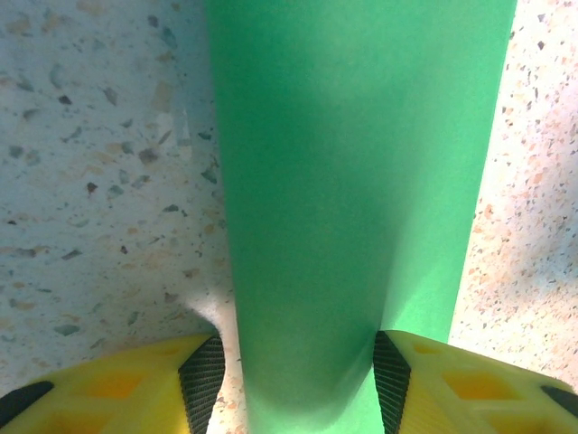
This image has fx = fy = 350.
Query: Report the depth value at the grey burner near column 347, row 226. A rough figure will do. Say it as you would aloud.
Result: no grey burner in view
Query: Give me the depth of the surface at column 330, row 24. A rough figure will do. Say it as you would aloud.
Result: seven centimetres
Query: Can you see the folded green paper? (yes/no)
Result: yes
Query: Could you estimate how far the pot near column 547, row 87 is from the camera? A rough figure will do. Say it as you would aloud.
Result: pot not found
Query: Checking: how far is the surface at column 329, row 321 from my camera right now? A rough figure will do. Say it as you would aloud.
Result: ten centimetres
